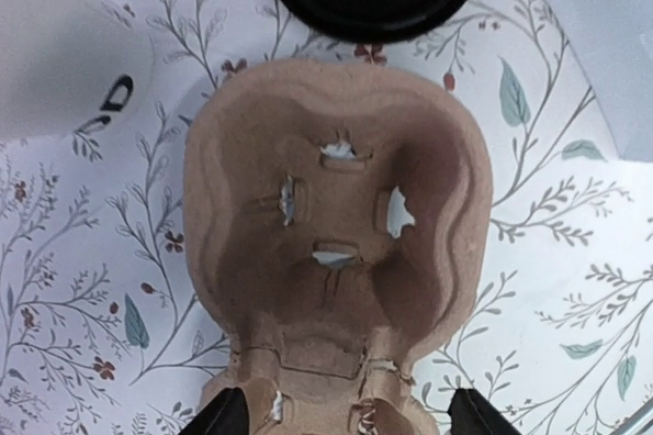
Q1. distance gripper fingertips→the brown pulp cup carrier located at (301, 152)?
A1. 10.4 centimeters.

Q2. How far ahead of your fingertips is the black lid, counting only the way the gripper faces?
A2. 10.7 centimeters.

Q3. In the wrist view, how should the gripper be shifted to sit in line with the black lid?
A3. Right: 0.3 centimeters and up: 11.0 centimeters.

